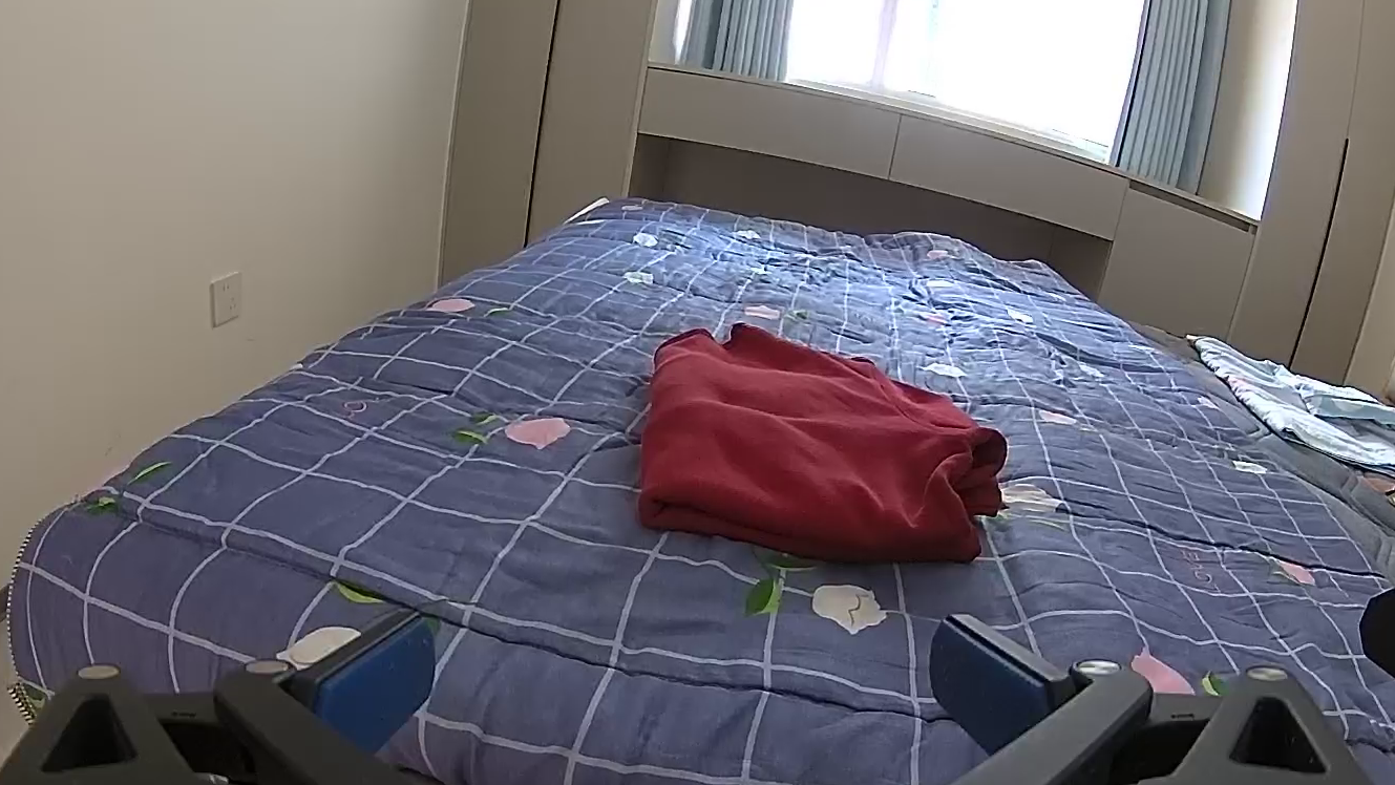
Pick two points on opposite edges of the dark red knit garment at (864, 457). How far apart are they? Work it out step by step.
Physical size ≈ 22.4 cm
Endpoints: (647, 417), (996, 482)
Apparent size = √((996 - 647)² + (482 - 417)²) = 355 px
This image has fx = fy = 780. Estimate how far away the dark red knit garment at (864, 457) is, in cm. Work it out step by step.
Distance = focal length × physical size / apparent size = 780 × 22.4 / 355 = 49.2 cm
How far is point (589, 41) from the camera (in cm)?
193.2
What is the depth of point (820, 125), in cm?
194.3
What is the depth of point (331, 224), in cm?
160.9
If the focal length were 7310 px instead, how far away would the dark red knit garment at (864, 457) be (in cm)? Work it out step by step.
Distance = focal length × physical size / apparent size = 7310 × 22.4 / 355 = 461.3 cm
